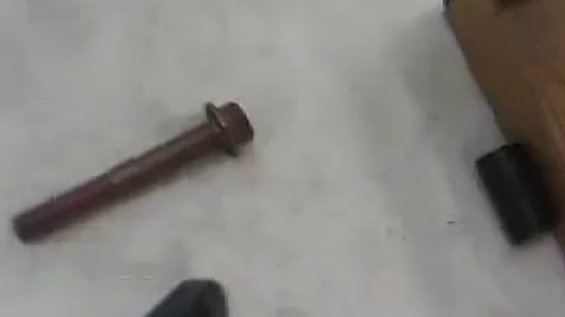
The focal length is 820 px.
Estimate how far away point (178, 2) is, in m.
0.286
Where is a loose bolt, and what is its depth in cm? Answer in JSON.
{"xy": [136, 171], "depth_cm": 25.2}
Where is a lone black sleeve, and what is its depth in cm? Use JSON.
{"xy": [513, 193], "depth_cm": 28.6}
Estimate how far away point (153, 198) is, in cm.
26.0
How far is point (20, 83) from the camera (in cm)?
26.0
